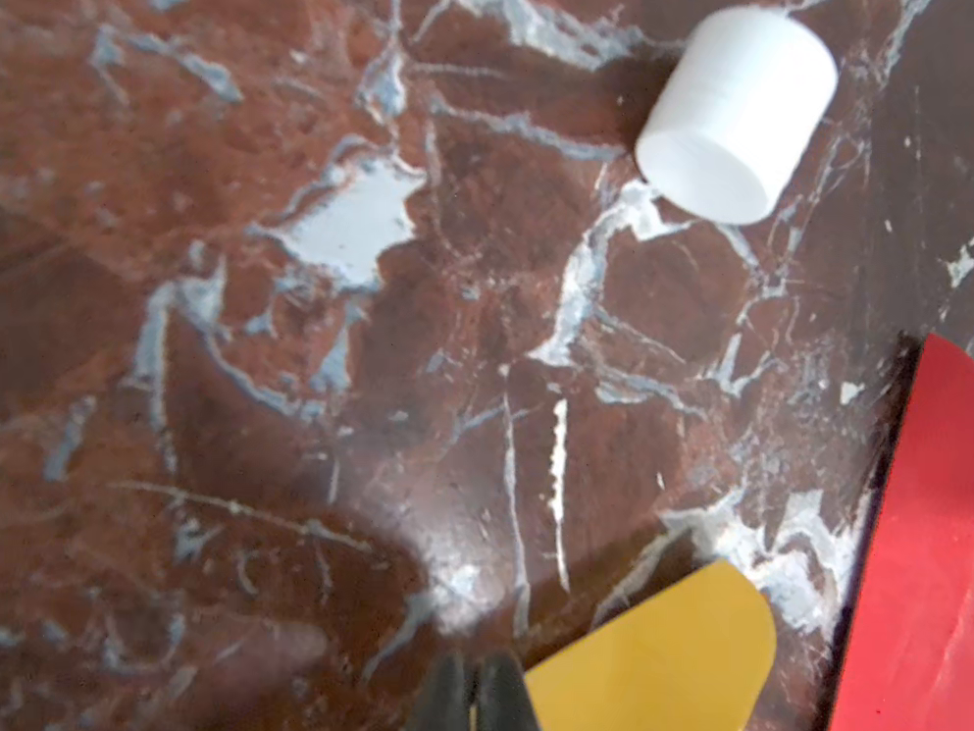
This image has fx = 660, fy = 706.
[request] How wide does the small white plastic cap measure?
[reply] approximately 0.9 inches
